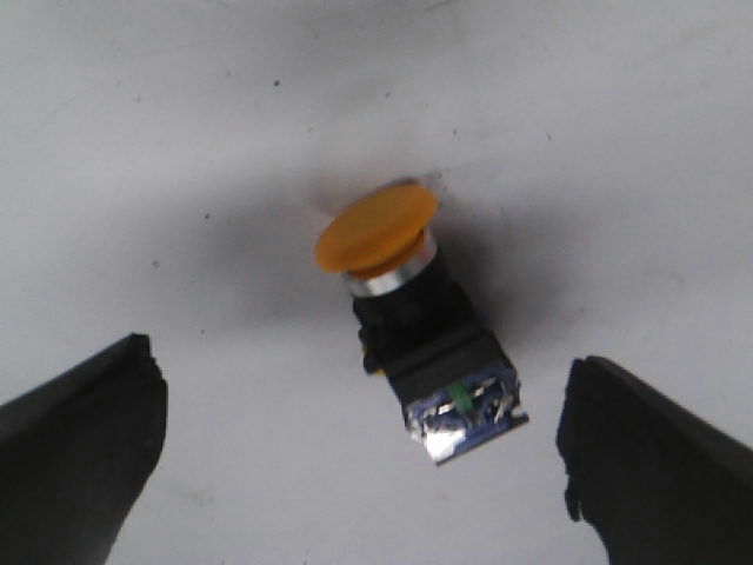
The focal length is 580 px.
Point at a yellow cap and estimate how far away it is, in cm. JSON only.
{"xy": [378, 232], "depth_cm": 15.6}
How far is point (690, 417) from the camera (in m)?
0.086
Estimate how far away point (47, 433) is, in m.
0.079
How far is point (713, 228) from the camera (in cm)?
19.7
